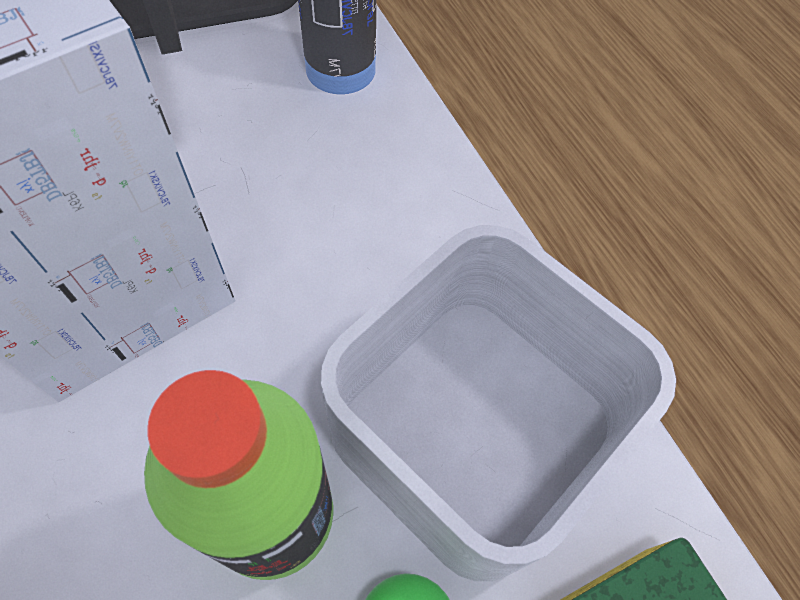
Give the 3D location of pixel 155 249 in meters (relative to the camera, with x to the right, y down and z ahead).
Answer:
(-0.103, -0.021, 0.276)

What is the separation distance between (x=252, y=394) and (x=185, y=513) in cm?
4.5

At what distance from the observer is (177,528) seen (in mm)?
199

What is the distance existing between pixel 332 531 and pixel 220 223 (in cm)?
18.1

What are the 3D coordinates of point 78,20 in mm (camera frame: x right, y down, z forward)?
(-95, -83, 193)

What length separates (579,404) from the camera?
32.6 cm

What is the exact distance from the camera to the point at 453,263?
11.71 inches

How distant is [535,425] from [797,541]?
858 mm

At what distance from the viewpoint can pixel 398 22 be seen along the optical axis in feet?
4.677

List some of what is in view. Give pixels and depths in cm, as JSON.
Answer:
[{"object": "bin", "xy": [492, 400], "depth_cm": 32.5}]

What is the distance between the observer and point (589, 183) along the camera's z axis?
1.239 metres

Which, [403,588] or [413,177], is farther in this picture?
[413,177]

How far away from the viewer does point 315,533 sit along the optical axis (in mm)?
254

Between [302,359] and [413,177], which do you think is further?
[413,177]

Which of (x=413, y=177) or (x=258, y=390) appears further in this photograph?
(x=413, y=177)

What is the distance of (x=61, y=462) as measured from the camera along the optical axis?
305 mm

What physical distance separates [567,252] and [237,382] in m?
1.046

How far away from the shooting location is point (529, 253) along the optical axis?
0.942 ft
